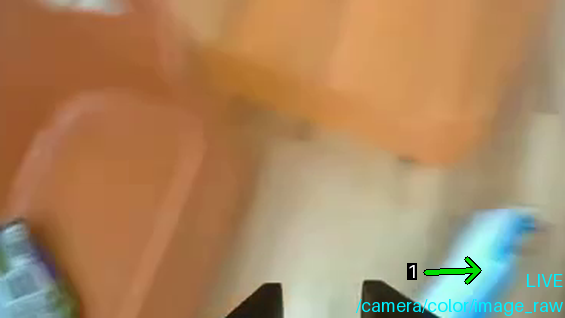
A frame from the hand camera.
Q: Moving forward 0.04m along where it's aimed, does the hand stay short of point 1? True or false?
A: True.
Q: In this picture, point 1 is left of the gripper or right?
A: Right, judging by the image.
